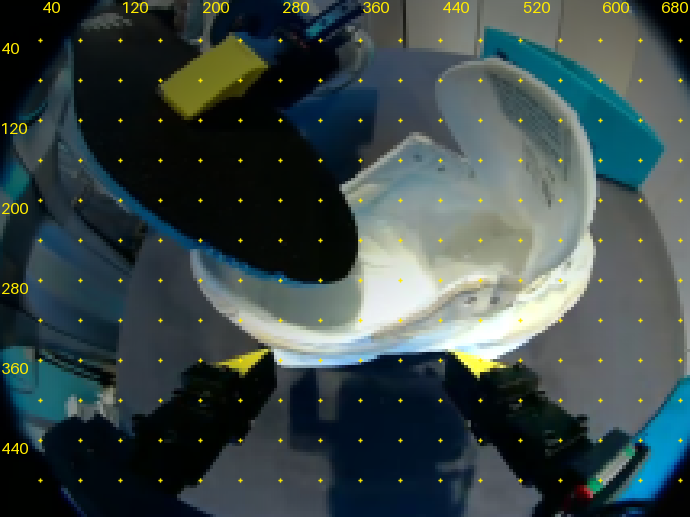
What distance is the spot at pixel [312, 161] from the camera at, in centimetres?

about 9.4 centimeters

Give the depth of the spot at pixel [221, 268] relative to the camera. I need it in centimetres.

about 9.2 centimeters

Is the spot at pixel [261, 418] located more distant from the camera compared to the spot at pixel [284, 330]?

yep

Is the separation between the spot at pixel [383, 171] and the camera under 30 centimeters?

yep

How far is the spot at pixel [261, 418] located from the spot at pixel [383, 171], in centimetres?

about 20.1 centimeters

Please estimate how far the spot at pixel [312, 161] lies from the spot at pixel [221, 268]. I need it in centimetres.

about 5.9 centimeters

